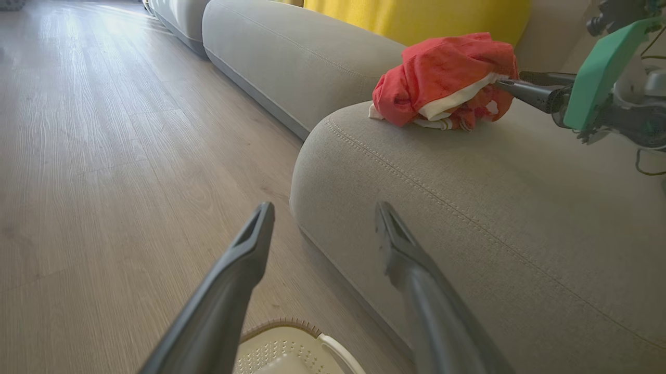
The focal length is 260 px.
Of the two, the spot at pixel x=360, y=346 and the spot at pixel x=501, y=239, the farther is the spot at pixel x=360, y=346.
Of the two, the spot at pixel x=124, y=166 and the spot at pixel x=432, y=52, the farther is the spot at pixel x=124, y=166.
Of the two, the spot at pixel x=341, y=308 and the spot at pixel x=336, y=148, the farther is the spot at pixel x=341, y=308.
